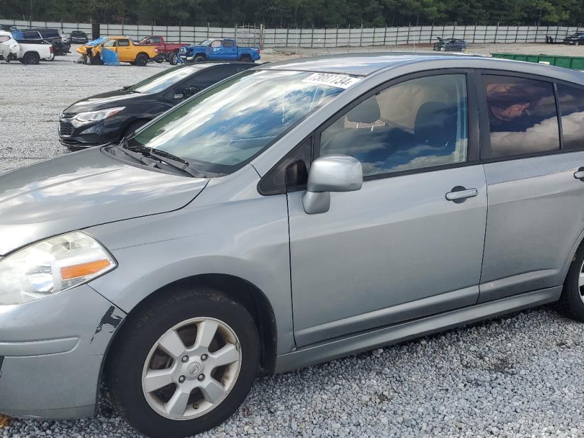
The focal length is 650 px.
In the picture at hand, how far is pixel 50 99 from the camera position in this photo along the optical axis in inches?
680

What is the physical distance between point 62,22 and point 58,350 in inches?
2944

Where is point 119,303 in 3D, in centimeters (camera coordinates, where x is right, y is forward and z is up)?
(-70, 260, -34)

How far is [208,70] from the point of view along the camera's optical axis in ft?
34.7

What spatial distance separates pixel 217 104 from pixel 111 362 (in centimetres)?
180

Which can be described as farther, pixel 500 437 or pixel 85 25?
pixel 85 25

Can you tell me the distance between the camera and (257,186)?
3.01 meters

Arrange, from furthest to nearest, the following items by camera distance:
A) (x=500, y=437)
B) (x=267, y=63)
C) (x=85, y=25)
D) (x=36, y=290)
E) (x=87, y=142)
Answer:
1. (x=85, y=25)
2. (x=87, y=142)
3. (x=267, y=63)
4. (x=500, y=437)
5. (x=36, y=290)

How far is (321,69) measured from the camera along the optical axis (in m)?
3.76

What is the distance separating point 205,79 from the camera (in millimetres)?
10523

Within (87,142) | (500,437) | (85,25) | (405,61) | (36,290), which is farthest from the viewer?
(85,25)

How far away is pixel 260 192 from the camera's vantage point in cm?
301

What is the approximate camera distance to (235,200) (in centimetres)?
296

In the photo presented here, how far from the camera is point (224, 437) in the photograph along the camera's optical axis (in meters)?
2.99

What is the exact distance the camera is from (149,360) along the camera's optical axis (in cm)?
273

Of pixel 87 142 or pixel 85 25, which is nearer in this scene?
pixel 87 142

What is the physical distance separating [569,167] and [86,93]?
1743 centimetres

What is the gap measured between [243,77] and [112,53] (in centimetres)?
3288

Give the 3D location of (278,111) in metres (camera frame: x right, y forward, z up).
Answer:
(-0.07, 3.48, 0.57)

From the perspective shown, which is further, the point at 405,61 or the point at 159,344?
the point at 405,61

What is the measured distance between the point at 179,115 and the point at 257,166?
3.97 ft

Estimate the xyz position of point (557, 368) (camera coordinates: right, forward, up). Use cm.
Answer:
(154, 378, -87)

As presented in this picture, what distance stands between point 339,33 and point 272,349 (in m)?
75.2
